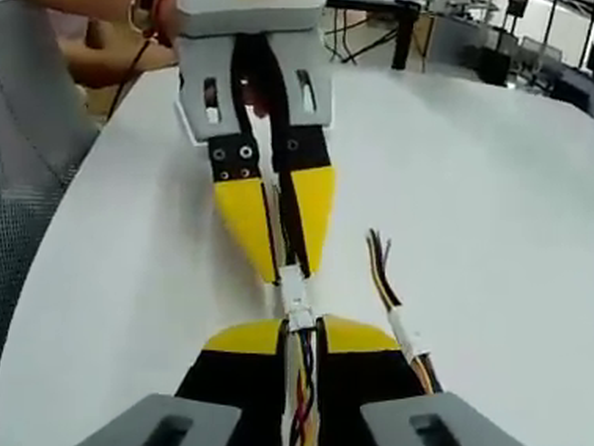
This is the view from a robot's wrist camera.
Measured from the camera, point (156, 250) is 199 millimetres away.
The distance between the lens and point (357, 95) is 456 millimetres.
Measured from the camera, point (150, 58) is 449 millimetres away.
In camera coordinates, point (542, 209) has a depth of 282 millimetres.
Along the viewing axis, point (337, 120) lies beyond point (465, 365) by 218 millimetres.
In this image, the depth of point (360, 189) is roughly 275 millimetres.
